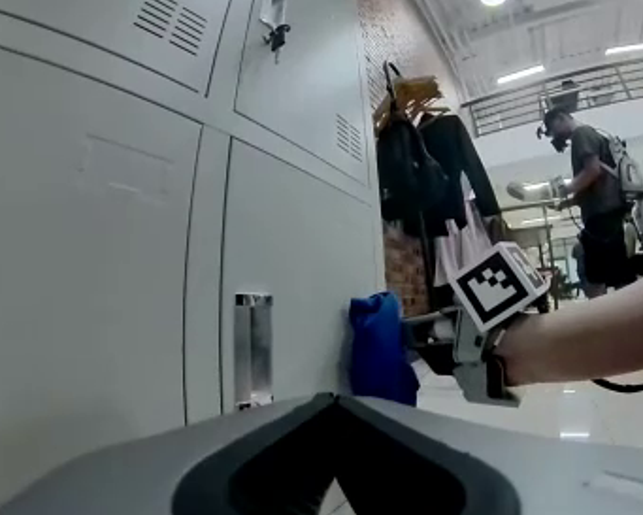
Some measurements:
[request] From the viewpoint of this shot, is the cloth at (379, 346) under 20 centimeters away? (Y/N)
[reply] N
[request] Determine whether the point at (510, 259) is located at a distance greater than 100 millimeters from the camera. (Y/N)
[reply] Y
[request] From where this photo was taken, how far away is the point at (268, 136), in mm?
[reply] 292 millimeters
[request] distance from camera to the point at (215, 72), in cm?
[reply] 24.6 centimeters
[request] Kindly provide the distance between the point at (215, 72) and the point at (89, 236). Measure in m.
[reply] 0.198 meters
